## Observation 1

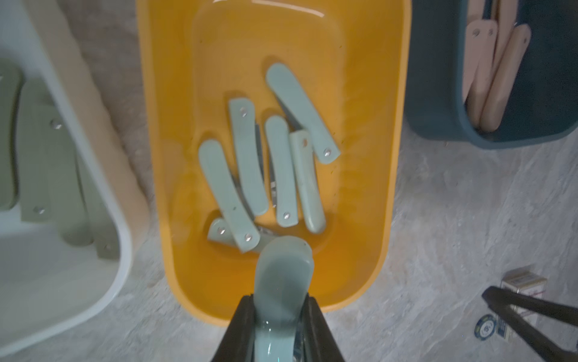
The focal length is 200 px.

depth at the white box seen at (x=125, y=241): 0.113m
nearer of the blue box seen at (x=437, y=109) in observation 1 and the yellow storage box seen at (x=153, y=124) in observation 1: The yellow storage box
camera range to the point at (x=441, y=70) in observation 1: 0.163m
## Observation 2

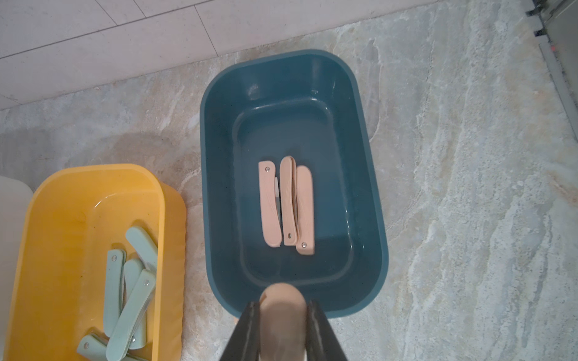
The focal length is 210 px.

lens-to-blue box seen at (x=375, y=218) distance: 0.188m
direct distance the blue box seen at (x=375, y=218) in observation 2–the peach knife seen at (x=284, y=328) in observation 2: 0.138m
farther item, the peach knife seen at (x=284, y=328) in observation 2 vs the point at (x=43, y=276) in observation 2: The point at (x=43, y=276) in observation 2
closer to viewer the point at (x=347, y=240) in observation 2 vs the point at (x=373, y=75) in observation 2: The point at (x=347, y=240) in observation 2
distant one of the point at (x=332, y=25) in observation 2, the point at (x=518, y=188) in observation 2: The point at (x=332, y=25) in observation 2
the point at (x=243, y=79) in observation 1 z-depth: 0.169m
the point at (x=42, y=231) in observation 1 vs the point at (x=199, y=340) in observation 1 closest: The point at (x=42, y=231) in observation 1
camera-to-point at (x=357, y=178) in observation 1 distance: 0.184m
